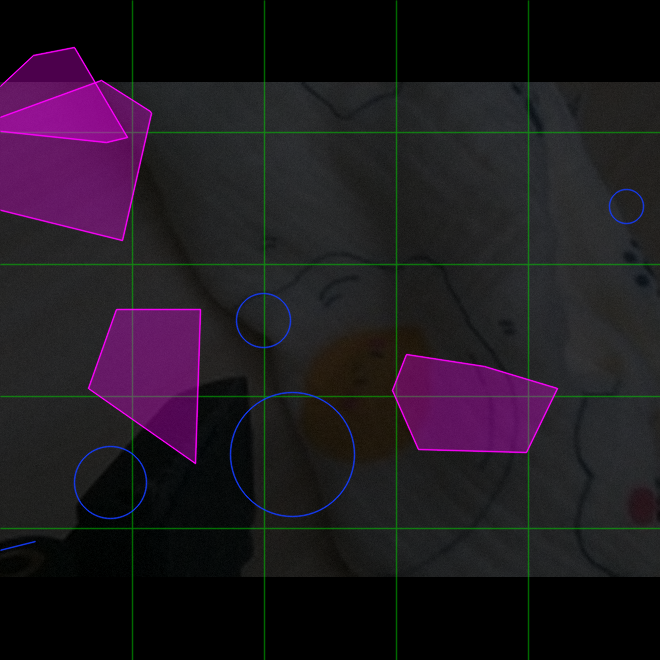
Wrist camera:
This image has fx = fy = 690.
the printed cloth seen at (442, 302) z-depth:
14.3 centimetres
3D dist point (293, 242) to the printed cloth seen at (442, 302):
4.0 centimetres
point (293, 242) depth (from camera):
16.3 centimetres
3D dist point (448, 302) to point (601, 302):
5.1 centimetres
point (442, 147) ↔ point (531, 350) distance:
4.8 centimetres
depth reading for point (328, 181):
16.1 centimetres
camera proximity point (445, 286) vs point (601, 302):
point (445, 286)
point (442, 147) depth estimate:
14.8 centimetres
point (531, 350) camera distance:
13.2 centimetres
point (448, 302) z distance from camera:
14.2 centimetres
